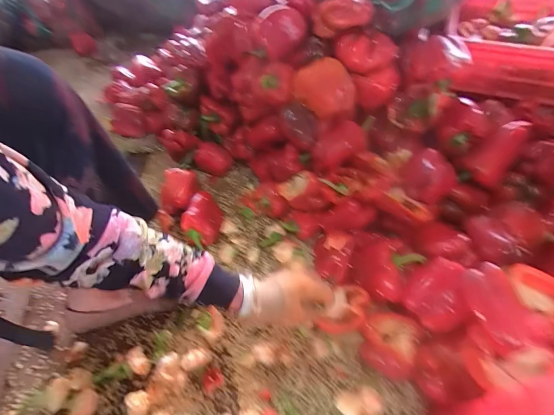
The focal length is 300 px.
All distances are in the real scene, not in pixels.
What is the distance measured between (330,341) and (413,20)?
2.355 ft

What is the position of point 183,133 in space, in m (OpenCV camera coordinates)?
(-0.247, -0.196, 0.780)

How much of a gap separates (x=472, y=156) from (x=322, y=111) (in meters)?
0.313

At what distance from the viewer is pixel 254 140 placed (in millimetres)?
740

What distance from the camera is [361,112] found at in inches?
25.60

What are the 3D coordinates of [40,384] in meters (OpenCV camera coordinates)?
(-0.422, 0.316, 0.526)

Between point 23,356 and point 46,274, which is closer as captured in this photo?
point 46,274

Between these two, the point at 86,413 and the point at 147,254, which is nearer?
the point at 147,254

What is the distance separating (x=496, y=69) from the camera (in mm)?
699

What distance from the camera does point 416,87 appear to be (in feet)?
2.029

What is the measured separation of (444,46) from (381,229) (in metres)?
0.394

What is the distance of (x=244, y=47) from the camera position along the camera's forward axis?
2.363 ft

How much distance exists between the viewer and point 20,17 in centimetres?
118.8

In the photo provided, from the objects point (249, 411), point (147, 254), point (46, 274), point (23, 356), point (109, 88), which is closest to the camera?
point (46, 274)

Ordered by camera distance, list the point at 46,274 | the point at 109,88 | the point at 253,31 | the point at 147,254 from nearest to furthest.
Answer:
the point at 46,274
the point at 147,254
the point at 253,31
the point at 109,88

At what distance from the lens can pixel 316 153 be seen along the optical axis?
61.9 cm

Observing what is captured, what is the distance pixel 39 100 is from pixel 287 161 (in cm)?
43.5

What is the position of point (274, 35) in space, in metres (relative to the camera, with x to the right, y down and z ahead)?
(-0.006, -0.385, 0.659)

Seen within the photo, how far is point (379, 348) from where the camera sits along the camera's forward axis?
0.478 m

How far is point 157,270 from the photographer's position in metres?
0.364

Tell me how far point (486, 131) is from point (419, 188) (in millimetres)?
209

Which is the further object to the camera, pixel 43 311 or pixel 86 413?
pixel 43 311

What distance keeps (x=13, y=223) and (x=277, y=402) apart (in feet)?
1.494
